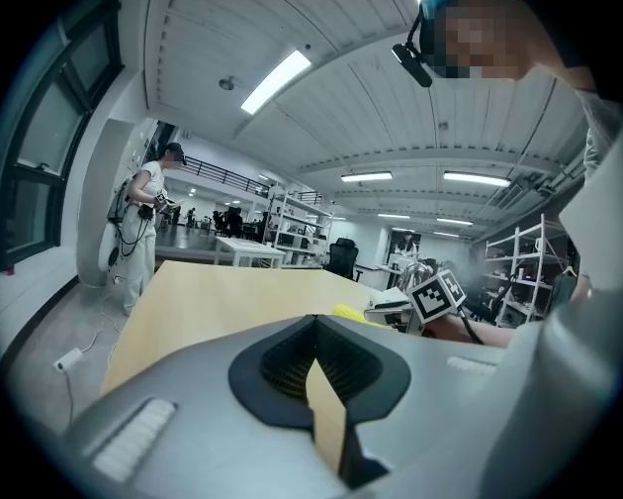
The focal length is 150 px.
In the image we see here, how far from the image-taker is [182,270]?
46.4 cm

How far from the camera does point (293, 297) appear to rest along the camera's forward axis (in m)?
0.524

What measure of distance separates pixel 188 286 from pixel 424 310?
59.2 cm

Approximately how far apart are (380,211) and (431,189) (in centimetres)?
195.5

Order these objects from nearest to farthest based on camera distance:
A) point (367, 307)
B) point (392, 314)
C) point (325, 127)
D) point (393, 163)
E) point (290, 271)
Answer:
point (392, 314), point (367, 307), point (290, 271), point (325, 127), point (393, 163)

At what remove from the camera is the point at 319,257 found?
4563 millimetres

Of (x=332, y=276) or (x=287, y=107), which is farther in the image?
(x=287, y=107)

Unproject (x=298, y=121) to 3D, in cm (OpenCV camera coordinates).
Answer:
(-22.6, -212.1, 196.9)

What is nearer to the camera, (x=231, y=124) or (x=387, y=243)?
(x=231, y=124)

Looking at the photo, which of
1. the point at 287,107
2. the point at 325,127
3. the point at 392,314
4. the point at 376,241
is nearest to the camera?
the point at 392,314

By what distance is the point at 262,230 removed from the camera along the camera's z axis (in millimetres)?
3729

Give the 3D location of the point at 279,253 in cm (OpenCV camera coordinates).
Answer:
(-34.4, 4.8, 156.4)

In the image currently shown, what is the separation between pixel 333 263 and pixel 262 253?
4.670 ft

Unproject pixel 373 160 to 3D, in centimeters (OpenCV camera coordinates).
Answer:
(117.5, -167.7, 242.1)

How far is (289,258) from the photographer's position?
3701 millimetres

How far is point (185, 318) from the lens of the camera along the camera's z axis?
9.76 inches

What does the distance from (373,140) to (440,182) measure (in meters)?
1.992

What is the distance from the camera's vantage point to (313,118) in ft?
6.057

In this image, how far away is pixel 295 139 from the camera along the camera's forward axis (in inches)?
97.78

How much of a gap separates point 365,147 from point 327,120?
876mm

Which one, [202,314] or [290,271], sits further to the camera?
[290,271]

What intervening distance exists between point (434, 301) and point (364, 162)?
10.064 ft

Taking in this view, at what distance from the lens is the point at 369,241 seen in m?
4.936
